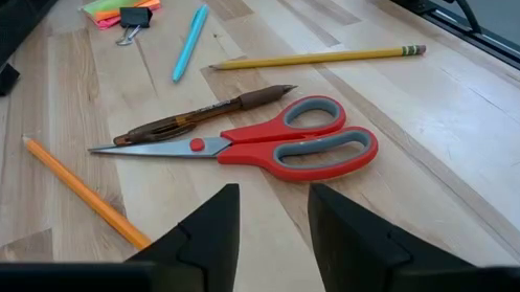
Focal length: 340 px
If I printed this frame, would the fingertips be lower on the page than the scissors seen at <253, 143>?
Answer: Yes.
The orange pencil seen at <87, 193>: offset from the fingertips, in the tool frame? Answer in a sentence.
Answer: In the end effector's own frame, reaching the orange pencil seen at <87, 193> takes a move of 111 mm to the left, 49 mm down and 95 mm forward.
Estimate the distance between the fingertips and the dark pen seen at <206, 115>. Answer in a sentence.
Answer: The distance from the fingertips to the dark pen seen at <206, 115> is 159 mm.
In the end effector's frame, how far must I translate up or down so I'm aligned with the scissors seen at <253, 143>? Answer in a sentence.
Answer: The up/down move of the end effector in its own frame that lines it up with the scissors seen at <253, 143> is 25 mm down.
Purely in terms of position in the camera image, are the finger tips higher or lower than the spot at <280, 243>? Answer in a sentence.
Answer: In the camera image, the finger tips appear higher than the spot at <280, 243>.
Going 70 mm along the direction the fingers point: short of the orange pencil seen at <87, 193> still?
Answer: Yes
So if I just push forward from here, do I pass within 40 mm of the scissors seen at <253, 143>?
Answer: Yes
